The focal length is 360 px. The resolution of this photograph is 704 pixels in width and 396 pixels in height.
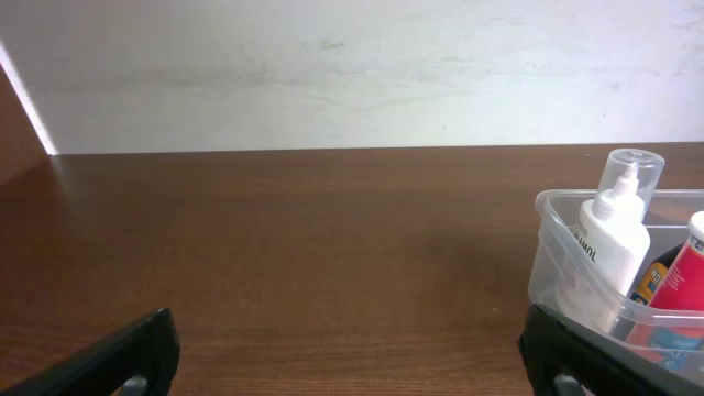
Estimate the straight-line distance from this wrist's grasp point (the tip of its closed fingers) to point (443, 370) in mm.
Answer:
213

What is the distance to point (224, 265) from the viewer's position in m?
0.38

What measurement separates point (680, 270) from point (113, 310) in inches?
17.14

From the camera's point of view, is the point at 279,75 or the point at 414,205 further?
the point at 279,75

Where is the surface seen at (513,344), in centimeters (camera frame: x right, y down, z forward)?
(12.9, 11.8, 28.7)

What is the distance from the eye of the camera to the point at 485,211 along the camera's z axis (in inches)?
17.93

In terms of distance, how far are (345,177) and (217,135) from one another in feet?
0.83

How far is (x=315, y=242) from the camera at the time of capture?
409mm

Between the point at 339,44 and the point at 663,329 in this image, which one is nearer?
the point at 663,329

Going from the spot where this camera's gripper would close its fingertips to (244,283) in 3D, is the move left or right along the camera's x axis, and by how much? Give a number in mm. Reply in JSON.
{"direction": "left", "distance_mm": 107}

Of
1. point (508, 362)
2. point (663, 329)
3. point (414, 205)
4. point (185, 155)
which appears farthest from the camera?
point (185, 155)

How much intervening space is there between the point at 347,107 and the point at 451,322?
1.313 ft

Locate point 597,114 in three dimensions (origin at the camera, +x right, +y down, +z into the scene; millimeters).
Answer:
(412, -142, 596)

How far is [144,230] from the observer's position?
441 mm

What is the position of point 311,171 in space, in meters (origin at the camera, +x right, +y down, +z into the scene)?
(-0.065, -0.044, 0.565)

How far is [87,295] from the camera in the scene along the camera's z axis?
13.68 inches

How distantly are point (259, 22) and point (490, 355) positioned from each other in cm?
52.5

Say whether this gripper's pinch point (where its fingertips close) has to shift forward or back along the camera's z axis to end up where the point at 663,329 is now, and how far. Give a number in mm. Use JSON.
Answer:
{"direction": "forward", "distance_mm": 106}

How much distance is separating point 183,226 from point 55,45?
1.272ft

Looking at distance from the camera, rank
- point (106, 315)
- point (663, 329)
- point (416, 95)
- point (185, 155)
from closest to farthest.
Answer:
point (663, 329)
point (106, 315)
point (416, 95)
point (185, 155)

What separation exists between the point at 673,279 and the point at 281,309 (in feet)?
0.94

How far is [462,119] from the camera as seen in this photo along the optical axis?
604 mm

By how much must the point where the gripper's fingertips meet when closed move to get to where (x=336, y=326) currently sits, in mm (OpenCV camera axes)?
(-14, 76, 214)

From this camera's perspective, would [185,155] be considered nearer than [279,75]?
No

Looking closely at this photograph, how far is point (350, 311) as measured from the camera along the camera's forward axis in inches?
12.66

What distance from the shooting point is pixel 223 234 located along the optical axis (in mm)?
427

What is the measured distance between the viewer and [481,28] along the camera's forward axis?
1.740 ft
